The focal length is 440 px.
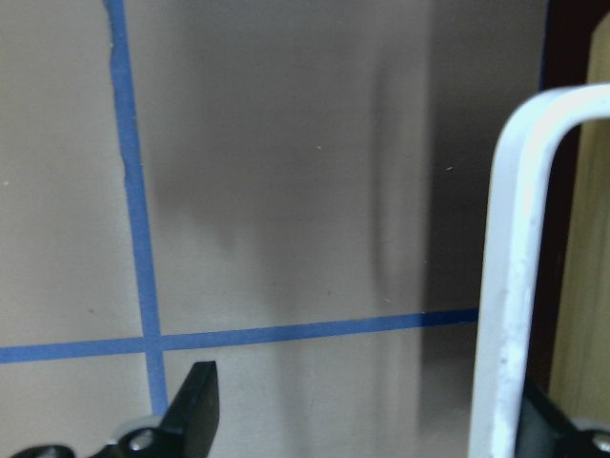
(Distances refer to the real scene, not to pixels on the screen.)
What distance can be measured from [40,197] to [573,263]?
26.0 cm

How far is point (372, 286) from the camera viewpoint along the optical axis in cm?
27.6

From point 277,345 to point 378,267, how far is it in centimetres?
7.9

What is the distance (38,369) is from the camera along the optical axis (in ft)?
0.828

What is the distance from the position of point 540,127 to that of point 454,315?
0.180 meters

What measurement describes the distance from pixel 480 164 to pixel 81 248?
0.237m

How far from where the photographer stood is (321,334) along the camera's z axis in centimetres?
27.7

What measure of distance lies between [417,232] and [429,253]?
1.6 cm

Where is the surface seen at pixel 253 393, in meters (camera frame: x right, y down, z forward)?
(-0.034, 0.103, 0.279)

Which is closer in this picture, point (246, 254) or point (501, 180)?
point (501, 180)

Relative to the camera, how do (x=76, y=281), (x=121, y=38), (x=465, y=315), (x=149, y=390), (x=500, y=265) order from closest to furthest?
(x=500, y=265), (x=121, y=38), (x=76, y=281), (x=149, y=390), (x=465, y=315)

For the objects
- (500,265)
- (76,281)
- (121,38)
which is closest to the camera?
(500,265)

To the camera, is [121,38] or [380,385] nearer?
[121,38]

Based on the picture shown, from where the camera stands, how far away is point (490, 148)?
269mm

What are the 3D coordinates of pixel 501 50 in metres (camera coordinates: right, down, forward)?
(0.113, -0.105, 0.256)

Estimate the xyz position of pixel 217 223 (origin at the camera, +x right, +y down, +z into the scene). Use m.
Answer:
(-0.051, -0.004, 0.251)

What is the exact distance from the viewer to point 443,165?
0.873ft

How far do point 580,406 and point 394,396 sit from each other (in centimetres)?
12.8

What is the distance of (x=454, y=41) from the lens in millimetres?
250

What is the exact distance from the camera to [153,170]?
23.8 centimetres

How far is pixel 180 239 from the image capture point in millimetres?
249

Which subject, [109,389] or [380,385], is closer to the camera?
[109,389]

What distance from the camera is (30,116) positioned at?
22.2cm
